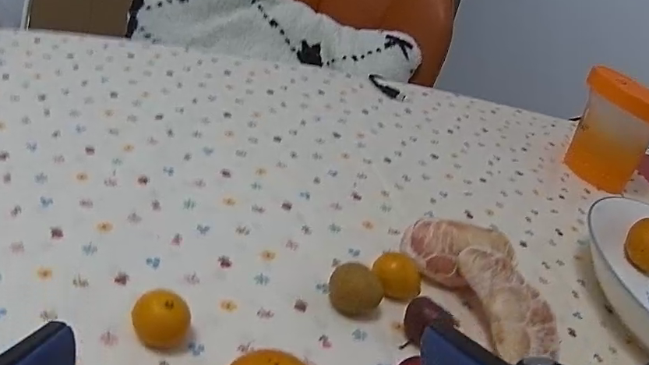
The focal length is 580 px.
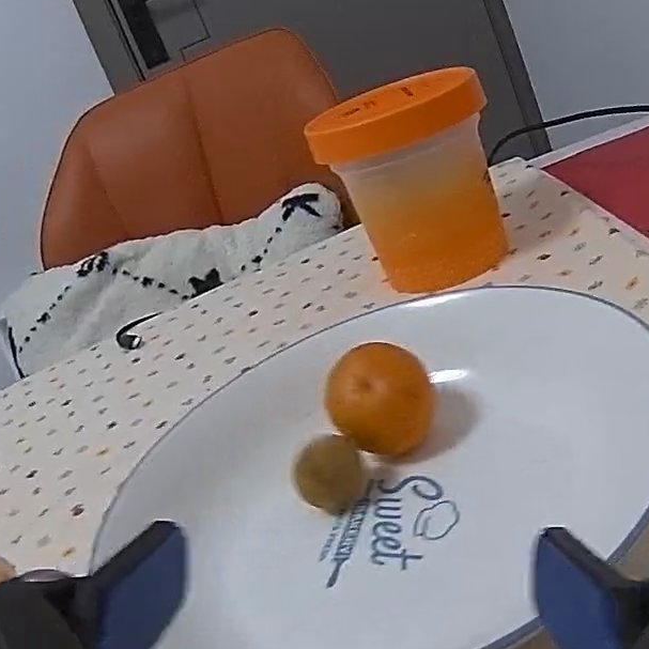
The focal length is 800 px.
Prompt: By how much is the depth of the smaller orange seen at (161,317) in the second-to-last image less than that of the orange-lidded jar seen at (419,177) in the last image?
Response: 182 mm

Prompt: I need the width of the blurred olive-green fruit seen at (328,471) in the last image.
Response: 28 mm

